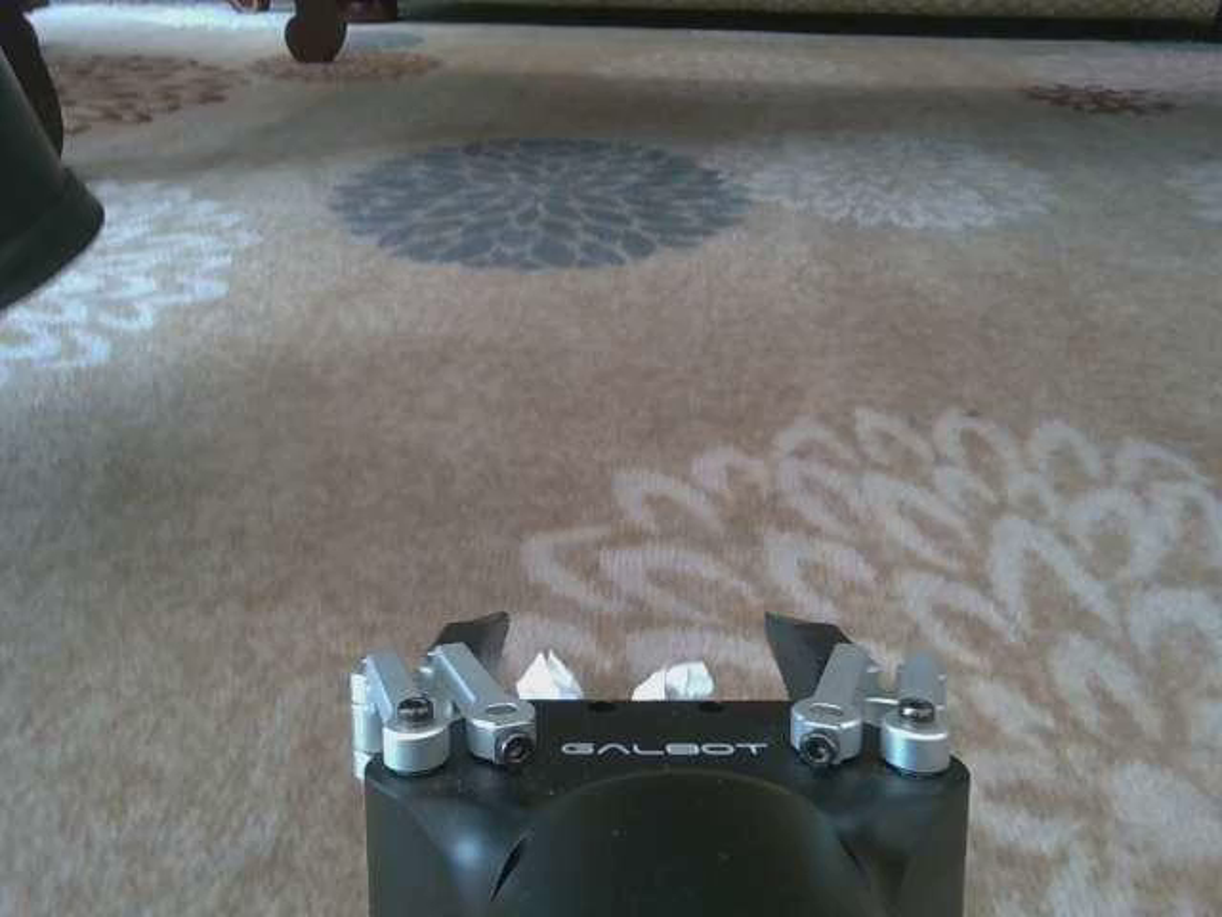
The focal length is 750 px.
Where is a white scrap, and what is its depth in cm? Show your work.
Pixel: (671, 681)
Edge pixels: (644, 681), (713, 681)
Span in the image = 713 - 644 = 69 px
Real span ≈ 2.2 cm
Distance = focal length * real span / span in the image = 750 * 2.2 / 69 = 23.9 cm
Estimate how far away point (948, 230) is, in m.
0.620
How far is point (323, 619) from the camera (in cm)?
27.8
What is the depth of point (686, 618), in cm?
28.1
